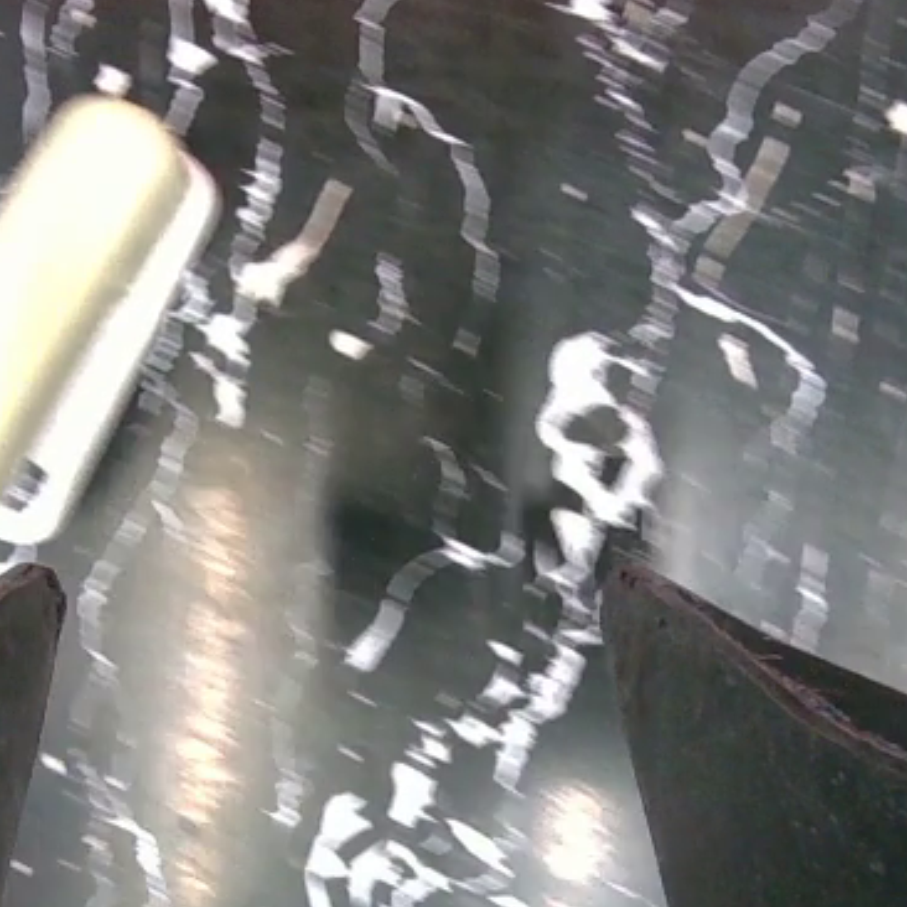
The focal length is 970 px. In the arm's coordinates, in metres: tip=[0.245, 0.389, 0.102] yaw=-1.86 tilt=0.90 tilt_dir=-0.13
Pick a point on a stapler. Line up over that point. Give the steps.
Stapler: pixel (18, 372)
Going straight down, the gripper lands at: (412, 553)
Error right in the picture ≈ -0.074 m
Error up in the picture ≈ 0.041 m
Picture right, in the arm's axes = (cos(yaw), sin(yaw)) = (cos(-1.86), sin(-1.86)) = (-0.285, -0.958)
Picture up, in the arm's axes = (-sin(yaw), cos(yaw)) = (0.958, -0.285)
Move = error right * picture right + error up * picture up = -0.074 * (-0.285, -0.958) + 0.041 * (0.958, -0.285) = (0.060, 0.059) m
Goal = tip + move = (0.245, 0.389) + (0.060, 0.059) = (0.305, 0.448) m
Length of the move = sqrt(0.060^2 + 0.059^2) = 0.084 m
Lined up to begin with (within 0.02 m)? 0.084 >= 0.02, so no
